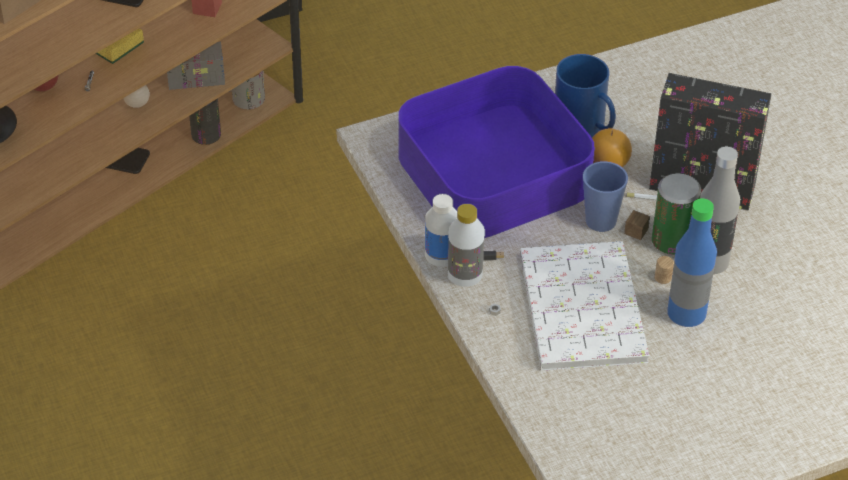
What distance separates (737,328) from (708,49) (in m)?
0.65

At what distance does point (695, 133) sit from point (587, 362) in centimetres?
42.1

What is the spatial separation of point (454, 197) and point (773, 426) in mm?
607

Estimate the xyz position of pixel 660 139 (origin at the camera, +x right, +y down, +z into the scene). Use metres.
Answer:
(0.373, -0.159, 3.126)

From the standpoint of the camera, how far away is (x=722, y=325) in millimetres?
3008

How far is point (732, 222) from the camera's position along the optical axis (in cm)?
300.8

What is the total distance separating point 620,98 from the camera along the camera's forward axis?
132.36 inches

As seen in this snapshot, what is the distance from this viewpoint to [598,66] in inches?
128.67

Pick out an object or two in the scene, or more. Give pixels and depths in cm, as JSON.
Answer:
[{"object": "cube", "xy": [637, 225], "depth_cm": 311.3}, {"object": "bottle", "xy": [438, 230], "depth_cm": 303.1}]

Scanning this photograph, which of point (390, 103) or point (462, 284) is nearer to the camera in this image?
point (462, 284)

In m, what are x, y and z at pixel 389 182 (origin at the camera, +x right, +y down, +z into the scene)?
(-0.056, -0.093, 3.218)

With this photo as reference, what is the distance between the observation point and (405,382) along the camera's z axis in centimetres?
391.4

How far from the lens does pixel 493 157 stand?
3255 mm

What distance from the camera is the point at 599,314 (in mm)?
2999

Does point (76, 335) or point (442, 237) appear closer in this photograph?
point (442, 237)

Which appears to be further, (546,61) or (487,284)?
(546,61)

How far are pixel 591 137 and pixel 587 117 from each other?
50 millimetres

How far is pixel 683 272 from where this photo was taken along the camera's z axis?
9.603ft
